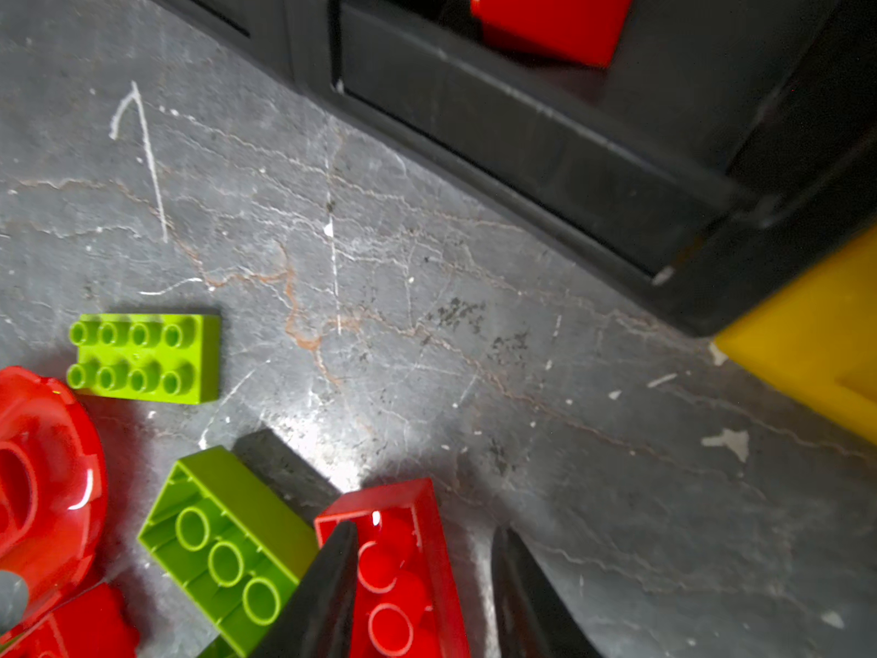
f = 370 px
**Question:** you're the gripper. is the lime green studded plastic brick seen at <234, 546> less than 10 centimetres from your fingertips?
**Answer:** Yes

**Question:** Relative to the gripper's current aim, how far over and up or down is the yellow bin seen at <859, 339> (centimetres)? A rough figure will do. Say it as you would aloud.
**Answer:** Seven centimetres to the right, six centimetres up

